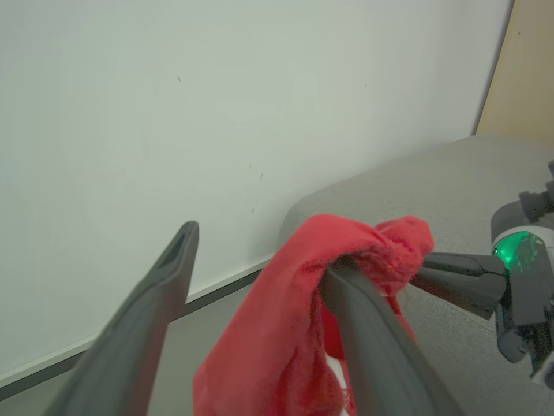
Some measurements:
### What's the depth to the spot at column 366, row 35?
About 81.1 centimeters from the camera.

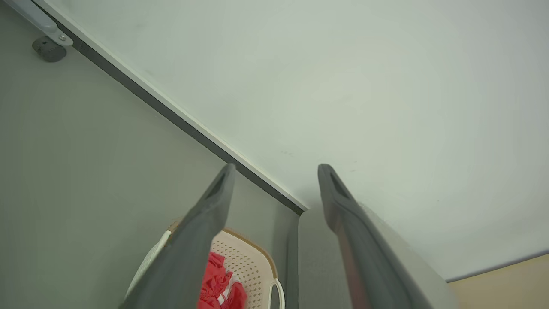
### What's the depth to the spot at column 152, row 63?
About 57.4 centimeters from the camera.

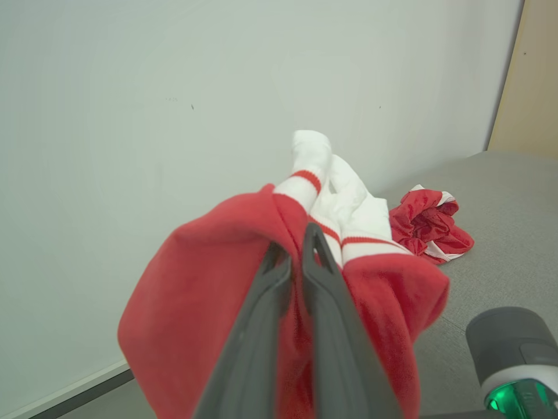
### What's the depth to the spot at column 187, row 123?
About 56.0 centimeters from the camera.

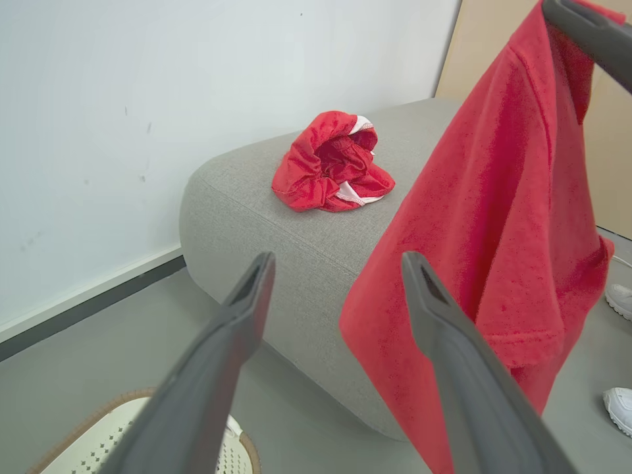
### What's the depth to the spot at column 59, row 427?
About 48.6 centimeters from the camera.

